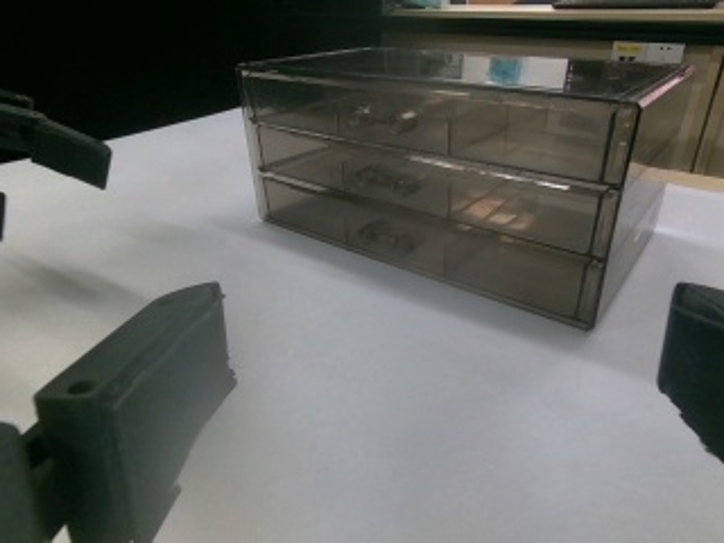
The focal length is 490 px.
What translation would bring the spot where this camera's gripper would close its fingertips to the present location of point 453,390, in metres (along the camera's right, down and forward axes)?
(0.020, 0.039, 0.083)

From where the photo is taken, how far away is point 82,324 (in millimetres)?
253

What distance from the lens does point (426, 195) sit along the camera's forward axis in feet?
0.821

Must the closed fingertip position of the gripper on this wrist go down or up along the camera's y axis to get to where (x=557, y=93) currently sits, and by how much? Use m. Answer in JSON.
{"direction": "up", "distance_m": 0.079}

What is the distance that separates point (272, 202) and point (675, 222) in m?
0.270

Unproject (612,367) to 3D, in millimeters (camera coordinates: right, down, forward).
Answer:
(105, 40, 198)

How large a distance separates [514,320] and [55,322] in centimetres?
22.8

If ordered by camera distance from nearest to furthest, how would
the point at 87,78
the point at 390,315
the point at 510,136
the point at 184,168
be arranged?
the point at 510,136 < the point at 390,315 < the point at 184,168 < the point at 87,78

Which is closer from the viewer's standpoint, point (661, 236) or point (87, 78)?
point (661, 236)

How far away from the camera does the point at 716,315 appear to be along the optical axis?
71 millimetres

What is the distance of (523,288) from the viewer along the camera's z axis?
0.234m

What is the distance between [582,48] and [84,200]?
1271 millimetres

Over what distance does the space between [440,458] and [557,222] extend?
0.112 metres

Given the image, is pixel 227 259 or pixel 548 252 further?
pixel 227 259

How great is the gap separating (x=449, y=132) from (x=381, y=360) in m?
0.110

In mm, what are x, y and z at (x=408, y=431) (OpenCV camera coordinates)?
(17, 59, 179)

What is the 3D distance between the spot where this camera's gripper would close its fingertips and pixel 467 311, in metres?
0.135

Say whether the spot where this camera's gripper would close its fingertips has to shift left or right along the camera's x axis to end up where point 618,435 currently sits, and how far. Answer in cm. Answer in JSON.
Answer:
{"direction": "right", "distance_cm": 7.5}

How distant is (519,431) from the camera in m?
0.175

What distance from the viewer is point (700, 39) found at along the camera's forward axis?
3.656 ft

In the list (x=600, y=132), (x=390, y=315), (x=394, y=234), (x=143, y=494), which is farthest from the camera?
(x=394, y=234)

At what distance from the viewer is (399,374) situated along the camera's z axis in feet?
0.675

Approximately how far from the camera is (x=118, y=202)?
0.398m

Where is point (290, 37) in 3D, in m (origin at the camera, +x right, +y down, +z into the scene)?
(-0.163, -0.544, 1.150)

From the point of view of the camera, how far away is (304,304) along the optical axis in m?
0.256

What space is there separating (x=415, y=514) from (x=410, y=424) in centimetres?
3.6

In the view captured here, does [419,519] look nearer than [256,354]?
Yes
